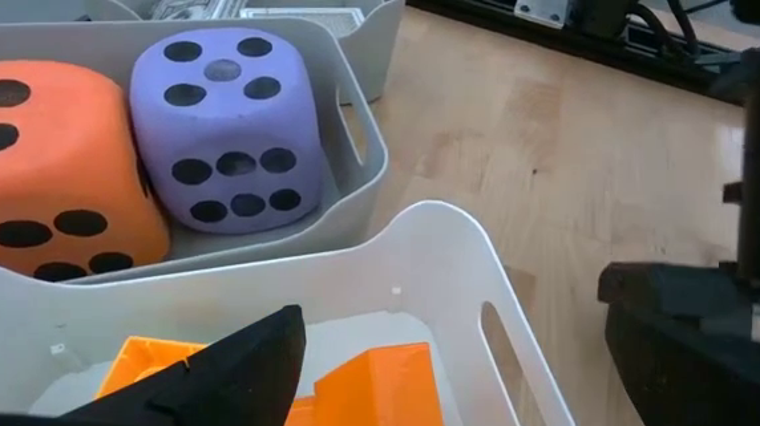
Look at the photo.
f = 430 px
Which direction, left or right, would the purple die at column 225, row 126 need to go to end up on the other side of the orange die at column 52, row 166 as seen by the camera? Left
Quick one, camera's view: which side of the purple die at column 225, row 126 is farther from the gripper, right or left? Left
